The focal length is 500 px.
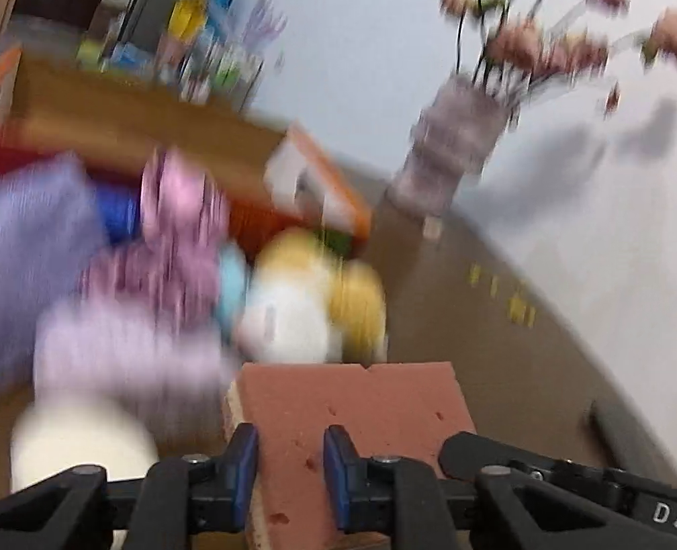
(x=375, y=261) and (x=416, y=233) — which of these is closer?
(x=375, y=261)

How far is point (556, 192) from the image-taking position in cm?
85.6

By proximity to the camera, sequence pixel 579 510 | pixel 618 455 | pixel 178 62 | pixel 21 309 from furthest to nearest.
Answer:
pixel 178 62 > pixel 618 455 > pixel 21 309 > pixel 579 510

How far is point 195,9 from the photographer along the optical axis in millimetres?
2457

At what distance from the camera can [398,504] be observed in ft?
0.272

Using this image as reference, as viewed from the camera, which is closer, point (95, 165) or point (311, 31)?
point (95, 165)

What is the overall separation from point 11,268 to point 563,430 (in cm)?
50.0

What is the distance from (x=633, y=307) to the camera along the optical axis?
2.296 ft

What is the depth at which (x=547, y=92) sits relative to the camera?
899 mm

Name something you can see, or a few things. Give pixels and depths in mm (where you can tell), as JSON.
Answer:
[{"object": "pink satin scrunchie", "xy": [182, 209], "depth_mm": 271}, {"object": "round white sponge", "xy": [81, 444], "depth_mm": 166}, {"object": "shallow orange-red cardboard box", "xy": [162, 135], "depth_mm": 516}, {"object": "rectangular terracotta sponge", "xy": [350, 410]}, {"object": "folded lilac cloth", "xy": [121, 350], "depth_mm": 205}]

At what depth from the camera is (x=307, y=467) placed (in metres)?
0.141

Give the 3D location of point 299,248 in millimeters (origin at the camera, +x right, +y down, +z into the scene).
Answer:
(-27, -18, 346)

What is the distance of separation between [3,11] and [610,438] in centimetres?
84.1

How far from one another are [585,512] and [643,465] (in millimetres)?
525

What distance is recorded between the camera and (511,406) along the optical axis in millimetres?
449

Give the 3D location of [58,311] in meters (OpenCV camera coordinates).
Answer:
(-0.135, 0.016, 0.216)

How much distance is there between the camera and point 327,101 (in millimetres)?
1613

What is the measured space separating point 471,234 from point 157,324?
773mm
